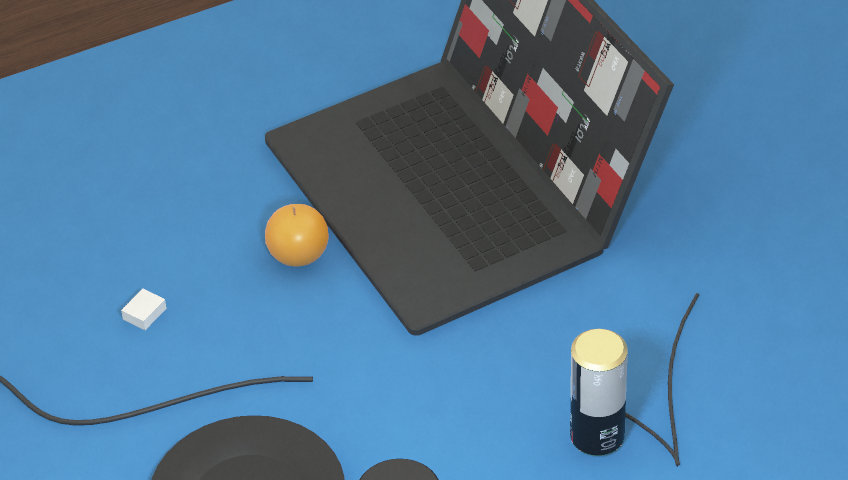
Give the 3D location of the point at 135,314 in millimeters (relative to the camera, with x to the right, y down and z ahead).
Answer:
(-296, 76, 2539)

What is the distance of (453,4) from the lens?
9.453 ft

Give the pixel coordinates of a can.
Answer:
[598,391]

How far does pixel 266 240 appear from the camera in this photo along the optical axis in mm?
2578

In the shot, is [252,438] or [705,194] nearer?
[252,438]

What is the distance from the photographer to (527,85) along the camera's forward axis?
2.66 m

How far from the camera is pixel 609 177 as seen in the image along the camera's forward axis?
2562 mm

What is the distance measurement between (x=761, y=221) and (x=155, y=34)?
2.436 ft

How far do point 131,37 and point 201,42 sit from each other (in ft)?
0.27

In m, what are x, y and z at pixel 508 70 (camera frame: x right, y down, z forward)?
(0.092, -0.184, 2.689)

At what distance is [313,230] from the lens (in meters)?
2.56

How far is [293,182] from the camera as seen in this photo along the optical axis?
8.813 feet

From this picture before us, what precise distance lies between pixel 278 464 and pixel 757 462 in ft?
1.52

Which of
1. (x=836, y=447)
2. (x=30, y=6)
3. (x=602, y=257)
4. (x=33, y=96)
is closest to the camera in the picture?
(x=836, y=447)

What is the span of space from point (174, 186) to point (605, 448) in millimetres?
593

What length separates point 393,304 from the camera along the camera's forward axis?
2.54 m

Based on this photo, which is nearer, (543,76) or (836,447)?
(836,447)

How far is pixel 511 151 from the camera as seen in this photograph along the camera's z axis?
105.92 inches
